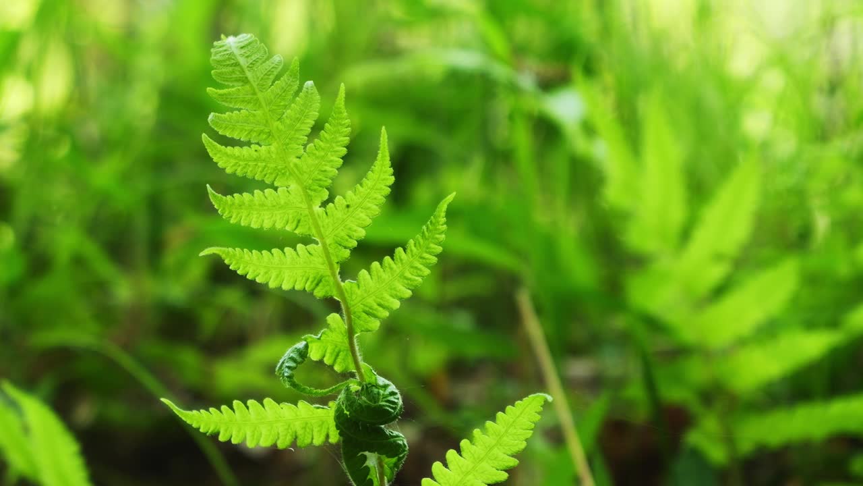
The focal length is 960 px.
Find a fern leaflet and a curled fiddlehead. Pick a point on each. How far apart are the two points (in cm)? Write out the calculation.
Fern leaflet: pixel (264, 423), depth ≈ 24.4 cm
Curled fiddlehead: pixel (370, 430), depth ≈ 24.0 cm
Gap in the image plane ≈ 2.7 cm
Depth gap = 24.4 - 24.0 = 0.4 cm
Distance = √(gap in the image plane² + depth gap²) = √(2.7² + 0.4²) = 2.7 cm
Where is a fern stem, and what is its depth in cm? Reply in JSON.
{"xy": [314, 226], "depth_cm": 23.9}
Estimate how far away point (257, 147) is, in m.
0.234
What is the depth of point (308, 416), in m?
0.250
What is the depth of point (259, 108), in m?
0.232
